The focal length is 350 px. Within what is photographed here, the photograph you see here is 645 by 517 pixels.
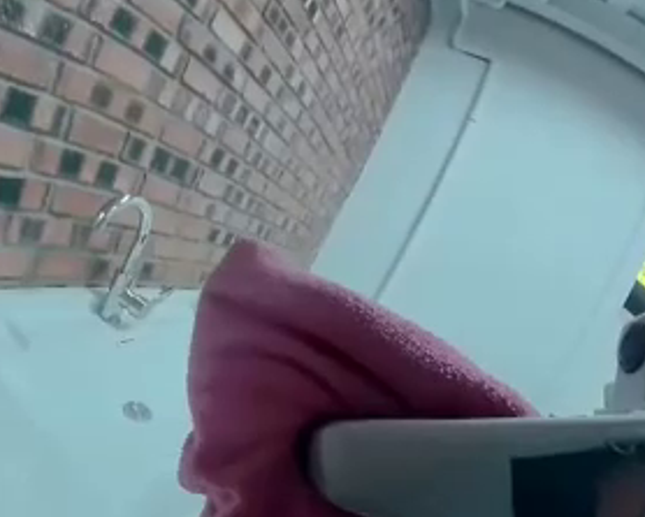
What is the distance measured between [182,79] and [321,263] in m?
1.316

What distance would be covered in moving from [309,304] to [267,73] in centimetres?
91.3

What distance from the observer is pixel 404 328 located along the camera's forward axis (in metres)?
0.110

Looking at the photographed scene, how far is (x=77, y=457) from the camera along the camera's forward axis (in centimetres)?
33.3

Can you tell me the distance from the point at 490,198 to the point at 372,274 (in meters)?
0.662

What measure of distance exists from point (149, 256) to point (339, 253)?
122.0 centimetres

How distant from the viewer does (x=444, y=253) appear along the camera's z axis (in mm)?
1762

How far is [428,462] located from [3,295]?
24.55 inches

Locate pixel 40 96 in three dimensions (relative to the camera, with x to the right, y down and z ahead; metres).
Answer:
(-0.359, -0.263, 0.398)

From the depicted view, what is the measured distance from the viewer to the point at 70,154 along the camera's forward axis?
47.6 centimetres

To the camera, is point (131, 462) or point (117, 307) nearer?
point (131, 462)

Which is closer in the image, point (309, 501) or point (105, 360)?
point (309, 501)

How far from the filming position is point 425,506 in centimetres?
7.1

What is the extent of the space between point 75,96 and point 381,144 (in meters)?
1.627

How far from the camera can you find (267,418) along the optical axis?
98mm

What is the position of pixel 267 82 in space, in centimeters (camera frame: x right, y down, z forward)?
(-11.0, -44.3, 89.5)

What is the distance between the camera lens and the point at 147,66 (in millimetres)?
556

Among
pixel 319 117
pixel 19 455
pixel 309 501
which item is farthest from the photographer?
pixel 319 117

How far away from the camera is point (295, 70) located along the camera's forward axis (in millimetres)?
988

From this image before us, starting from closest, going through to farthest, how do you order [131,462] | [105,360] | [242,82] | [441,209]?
[131,462] < [105,360] < [242,82] < [441,209]

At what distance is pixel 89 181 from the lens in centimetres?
52.9

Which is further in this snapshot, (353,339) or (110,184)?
(110,184)

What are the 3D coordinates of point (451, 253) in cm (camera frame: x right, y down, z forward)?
(59.8, -3.7, 175.7)
